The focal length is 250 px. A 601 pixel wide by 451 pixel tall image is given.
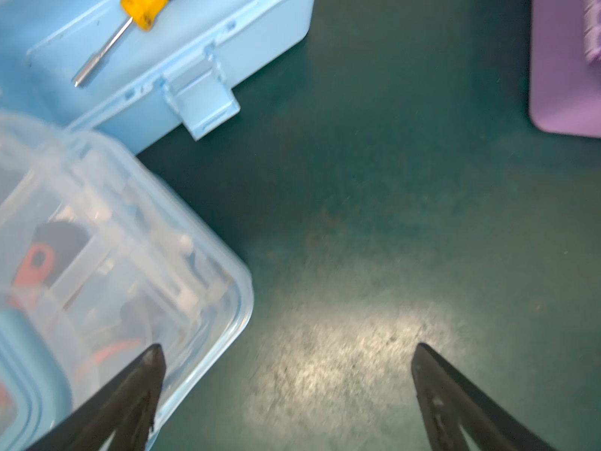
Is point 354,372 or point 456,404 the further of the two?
point 354,372

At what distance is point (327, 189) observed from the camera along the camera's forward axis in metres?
0.233

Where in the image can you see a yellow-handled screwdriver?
(143, 12)

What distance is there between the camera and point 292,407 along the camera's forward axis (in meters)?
0.222

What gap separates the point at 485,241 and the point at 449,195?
0.050 meters

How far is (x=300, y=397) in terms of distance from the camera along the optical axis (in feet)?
0.730

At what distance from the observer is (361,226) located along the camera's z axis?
0.233 meters

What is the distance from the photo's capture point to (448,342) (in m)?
0.232

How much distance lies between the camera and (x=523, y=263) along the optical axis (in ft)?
0.782

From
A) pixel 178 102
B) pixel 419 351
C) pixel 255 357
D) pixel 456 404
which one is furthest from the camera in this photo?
pixel 255 357

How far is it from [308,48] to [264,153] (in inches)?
4.13

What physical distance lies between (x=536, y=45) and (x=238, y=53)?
0.269 meters

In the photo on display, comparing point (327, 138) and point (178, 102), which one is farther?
point (327, 138)

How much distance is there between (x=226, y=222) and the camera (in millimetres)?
227

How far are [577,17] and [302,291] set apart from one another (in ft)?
0.985

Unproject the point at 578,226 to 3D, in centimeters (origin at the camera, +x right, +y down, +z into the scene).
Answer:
(25.3, 0.1, 24.2)

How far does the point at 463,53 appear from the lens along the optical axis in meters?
0.245

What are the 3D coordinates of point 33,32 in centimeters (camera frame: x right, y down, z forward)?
(-24.5, -16.6, 21.5)
